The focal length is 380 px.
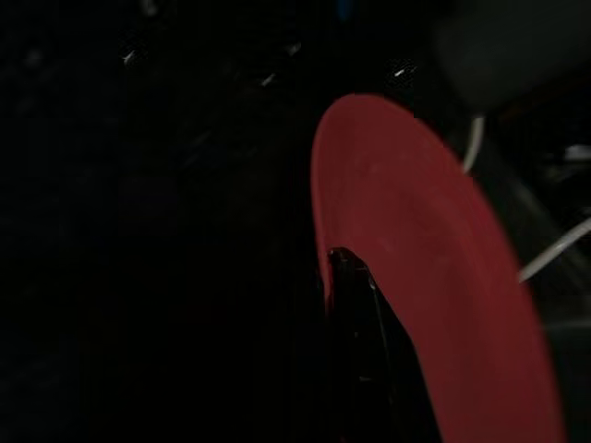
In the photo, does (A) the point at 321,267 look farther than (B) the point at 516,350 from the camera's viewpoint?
No

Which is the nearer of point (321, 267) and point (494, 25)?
point (321, 267)

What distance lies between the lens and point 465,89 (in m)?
0.37

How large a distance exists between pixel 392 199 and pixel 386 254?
31 mm

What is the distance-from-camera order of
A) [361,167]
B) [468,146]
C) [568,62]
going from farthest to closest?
1. [468,146]
2. [568,62]
3. [361,167]

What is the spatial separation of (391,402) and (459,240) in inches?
6.74

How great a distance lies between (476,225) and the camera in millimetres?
218

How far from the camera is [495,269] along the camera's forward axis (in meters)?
0.21

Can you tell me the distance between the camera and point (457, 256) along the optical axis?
21.2 centimetres

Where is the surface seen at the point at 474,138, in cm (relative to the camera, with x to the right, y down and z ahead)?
(18.8, -8.2, 39.8)

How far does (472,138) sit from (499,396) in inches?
11.31

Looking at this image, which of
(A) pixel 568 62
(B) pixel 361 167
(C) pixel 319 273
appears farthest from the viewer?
(A) pixel 568 62

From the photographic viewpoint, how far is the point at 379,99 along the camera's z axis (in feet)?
0.56

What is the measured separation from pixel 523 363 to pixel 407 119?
0.14m

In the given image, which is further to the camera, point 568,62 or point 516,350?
point 568,62

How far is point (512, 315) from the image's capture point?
204mm

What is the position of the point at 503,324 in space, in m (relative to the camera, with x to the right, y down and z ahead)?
(0.112, 0.059, 0.203)

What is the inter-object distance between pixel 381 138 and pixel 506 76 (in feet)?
0.79

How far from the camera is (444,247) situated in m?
0.21

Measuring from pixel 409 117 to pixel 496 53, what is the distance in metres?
0.22

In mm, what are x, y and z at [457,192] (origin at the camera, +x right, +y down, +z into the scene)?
(92, -14, 215)

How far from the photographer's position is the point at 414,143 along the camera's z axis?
19.7cm

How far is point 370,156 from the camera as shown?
17.9cm
